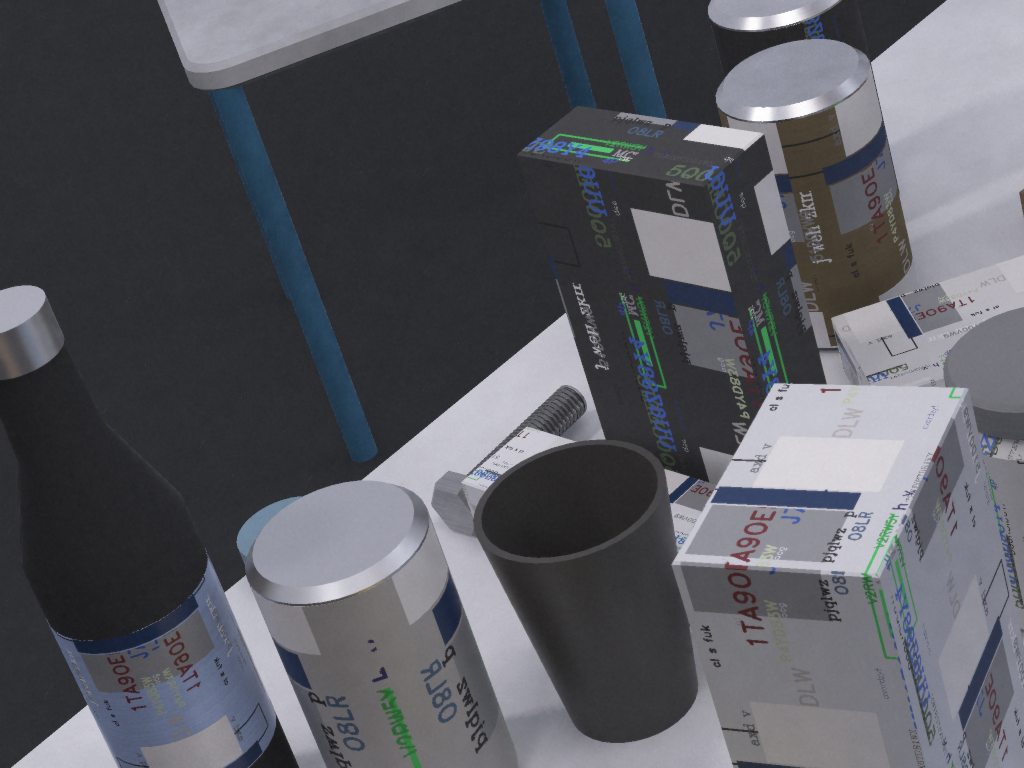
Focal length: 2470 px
**Question:** depth of the box seen at [672, 278]
I need it in mm.
**Answer:** 913 mm

**Question:** Estimate the extra distance from the camera to the can seen at [827, 172] compared with the cup seen at [599, 594]. I need it in mm.
**Answer:** 170 mm

**Question:** How much distance lies between the can seen at [827, 172] and the cup seen at [599, 594], point to point in mm?
**Answer:** 254 mm

**Question:** So how far away from us is pixel [716, 459] in this picture in mm?
**Answer:** 960 mm

